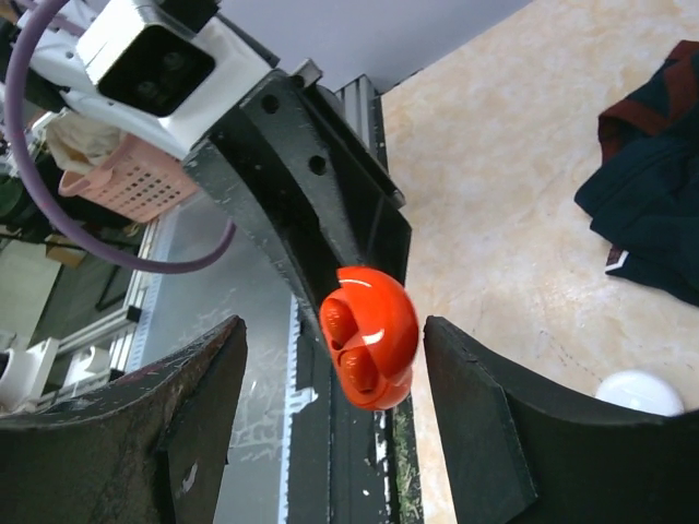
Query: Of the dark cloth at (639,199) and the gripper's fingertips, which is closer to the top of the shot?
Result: The dark cloth at (639,199) is closer to the top edge than the gripper's fingertips.
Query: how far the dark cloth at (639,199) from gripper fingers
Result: Looks like 27.7 cm.
